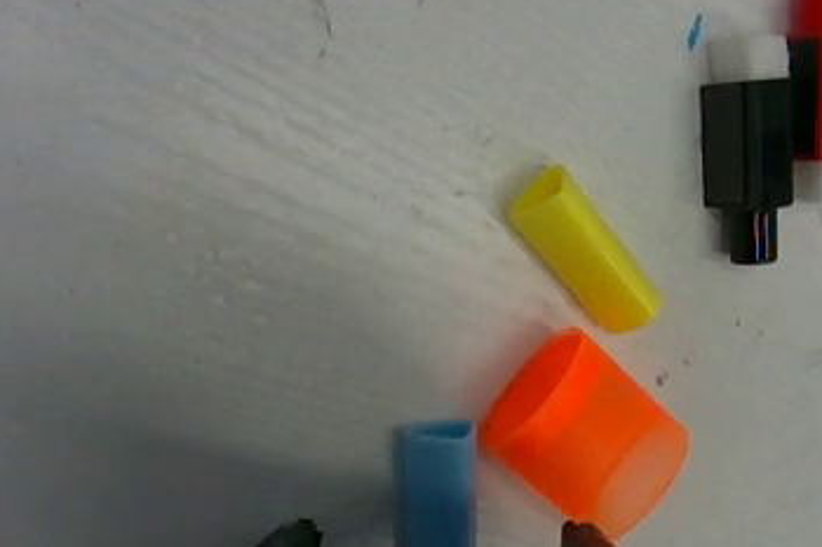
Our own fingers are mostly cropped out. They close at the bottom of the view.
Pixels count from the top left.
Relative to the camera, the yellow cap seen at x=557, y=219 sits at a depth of 5.9 inches.
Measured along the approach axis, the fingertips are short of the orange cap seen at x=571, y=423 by 0.6 inches.
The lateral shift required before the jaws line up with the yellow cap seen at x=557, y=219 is 0.7 inches right.
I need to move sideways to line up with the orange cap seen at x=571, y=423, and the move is 0.8 inches right.
